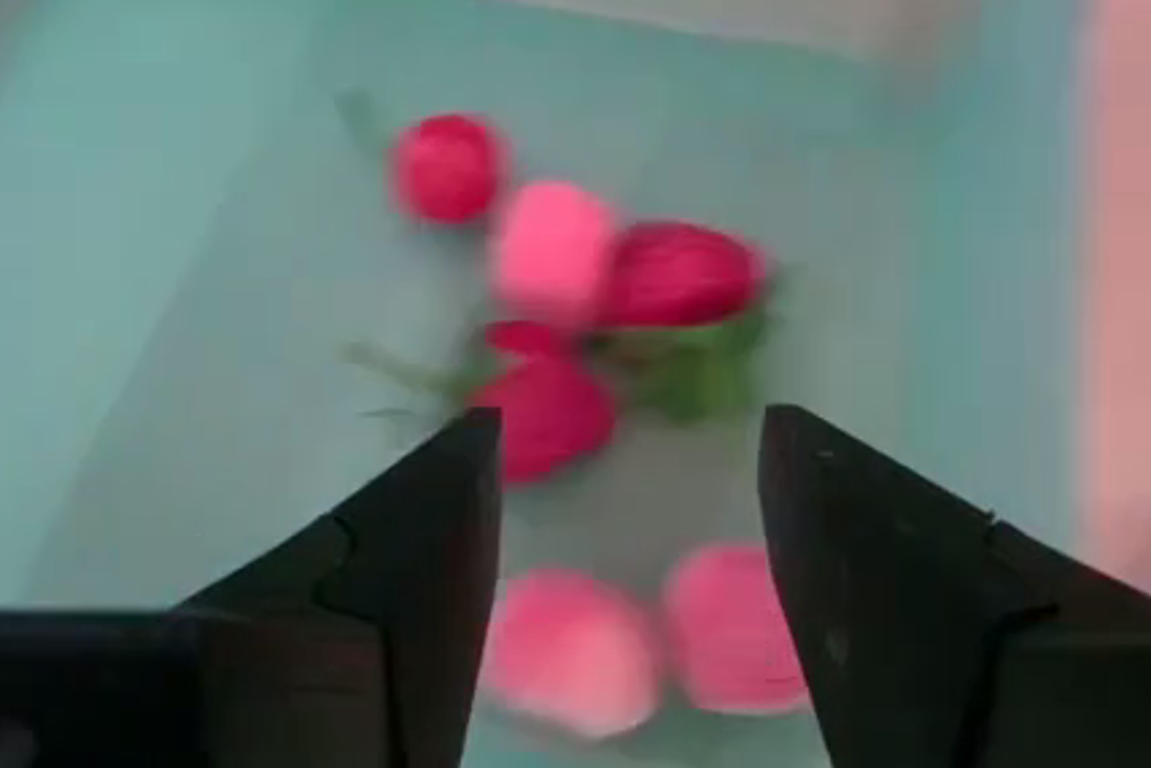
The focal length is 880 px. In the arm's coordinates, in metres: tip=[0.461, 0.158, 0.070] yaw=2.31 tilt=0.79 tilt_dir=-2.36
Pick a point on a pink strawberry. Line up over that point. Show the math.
Pink strawberry: pixel (553, 400)
Where the gripper would land: (627, 544)
Offset right in the picture ≈ -0.012 m
Offset up in the picture ≈ 0.022 m
Picture right, in the arm's axes = (cos(yaw), sin(yaw)) = (cos(2.31), sin(2.31)) = (-0.674, 0.739)
Picture up, in the arm's axes = (-sin(yaw), cos(yaw)) = (-0.739, -0.674)
Move = offset right · picture right + offset up · picture up = -0.012 · (-0.674, 0.739) + 0.022 · (-0.739, -0.674) = (-0.008, -0.024) m
Goal = tip + move = (0.461, 0.158) + (-0.008, -0.024) = (0.453, 0.134) m
Length of the move = √((-0.008)² + (-0.024)²) = 0.025 m
Lined up before moving (within 0.02 m)? 0.025 ≥ 0.02, so no
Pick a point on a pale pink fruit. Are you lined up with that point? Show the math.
Pale pink fruit: pixel (731, 648)
Where the gripper would land: (627, 544)
Offset right in the picture ≈ 0.016 m
Offset up in the picture ≈ -0.020 m
Picture right, in the arm's axes = (cos(yaw), sin(yaw)) = (cos(2.31), sin(2.31)) = (-0.674, 0.739)
Picture up, in the arm's axes = (-sin(yaw), cos(yaw)) = (-0.739, -0.674)
Move = offset right · picture right + offset up · picture up = 0.016 · (-0.674, 0.739) + (-0.020) · (-0.739, -0.674) = (0.004, 0.025) m
Goal = tip + move = (0.461, 0.158) + (0.004, 0.025) = (0.465, 0.183) m
Length of the move = √(0.004² + 0.025²) = 0.025 m
Lined up (within 0.02 m)? 0.025 ≥ 0.02, so no
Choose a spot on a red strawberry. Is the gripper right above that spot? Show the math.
Red strawberry: pixel (686, 270)
Where the gripper would land: (627, 544)
Offset right in the picture ≈ 0.013 m
Offset up in the picture ≈ 0.045 m
Picture right, in the arm's axes = (cos(yaw), sin(yaw)) = (cos(2.31), sin(2.31)) = (-0.674, 0.739)
Picture up, in the arm's axes = (-sin(yaw), cos(yaw)) = (-0.739, -0.674)
Move = offset right · picture right + offset up · picture up = 0.013 · (-0.674, 0.739) + 0.045 · (-0.739, -0.674) = (-0.042, -0.021) m
Goal = tip + move = (0.461, 0.158) + (-0.042, -0.021) = (0.419, 0.137) m
Length of the move = √((-0.042)² + (-0.021)²) = 0.047 m
Lined up (within 0.02 m)? 0.047 ≥ 0.02, so no
